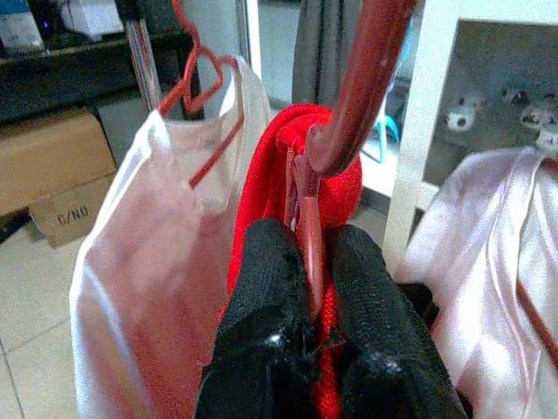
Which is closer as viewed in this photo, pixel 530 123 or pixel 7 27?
pixel 530 123

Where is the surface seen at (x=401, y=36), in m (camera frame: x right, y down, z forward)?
(0.017, -0.025, 0.051)

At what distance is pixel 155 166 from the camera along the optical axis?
0.822ft

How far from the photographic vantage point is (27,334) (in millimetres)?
1067

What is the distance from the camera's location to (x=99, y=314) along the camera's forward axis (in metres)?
0.22

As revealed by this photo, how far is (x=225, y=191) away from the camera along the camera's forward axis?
0.35m

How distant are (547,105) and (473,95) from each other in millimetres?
121

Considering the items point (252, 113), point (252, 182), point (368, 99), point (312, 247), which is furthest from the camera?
point (252, 113)

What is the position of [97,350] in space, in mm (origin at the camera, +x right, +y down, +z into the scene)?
(-110, 85, 220)

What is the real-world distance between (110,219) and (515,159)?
0.27m

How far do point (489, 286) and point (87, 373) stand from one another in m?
0.27

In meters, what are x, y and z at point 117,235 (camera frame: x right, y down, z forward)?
(-0.103, 0.016, 0.230)

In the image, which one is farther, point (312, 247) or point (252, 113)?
point (252, 113)

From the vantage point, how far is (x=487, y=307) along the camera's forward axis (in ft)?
0.82

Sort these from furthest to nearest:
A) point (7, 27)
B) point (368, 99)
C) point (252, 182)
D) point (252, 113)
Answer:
point (7, 27) > point (252, 113) > point (252, 182) > point (368, 99)

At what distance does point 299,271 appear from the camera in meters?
0.07

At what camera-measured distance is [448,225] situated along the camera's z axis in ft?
1.02

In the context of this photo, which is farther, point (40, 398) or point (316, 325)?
point (40, 398)

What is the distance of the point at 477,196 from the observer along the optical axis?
27.6 cm

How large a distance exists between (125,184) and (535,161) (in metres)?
0.26

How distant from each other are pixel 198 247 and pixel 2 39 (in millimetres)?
1299

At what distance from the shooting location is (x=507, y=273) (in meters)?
0.24

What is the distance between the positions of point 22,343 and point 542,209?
128.0 cm
